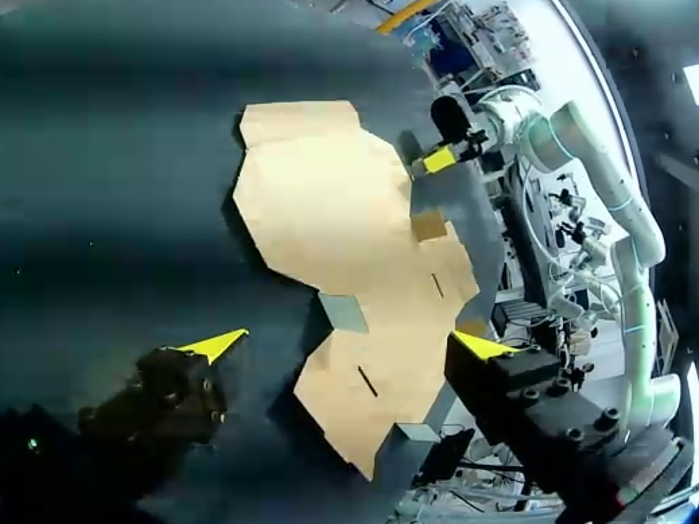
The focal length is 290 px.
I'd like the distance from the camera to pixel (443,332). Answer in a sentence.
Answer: Seen from the camera, pixel (443,332) lies at a depth of 38.3 cm.
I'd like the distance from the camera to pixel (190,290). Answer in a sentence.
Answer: Seen from the camera, pixel (190,290) lies at a depth of 17.0 cm.
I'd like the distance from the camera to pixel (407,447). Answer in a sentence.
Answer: Seen from the camera, pixel (407,447) lies at a depth of 28.6 cm.
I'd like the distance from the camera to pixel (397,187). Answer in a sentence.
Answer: Seen from the camera, pixel (397,187) lies at a depth of 37.3 cm.
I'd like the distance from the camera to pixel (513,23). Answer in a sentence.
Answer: Seen from the camera, pixel (513,23) lies at a depth of 267.6 cm.
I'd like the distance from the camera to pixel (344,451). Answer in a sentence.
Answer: Seen from the camera, pixel (344,451) lies at a depth of 21.8 cm.
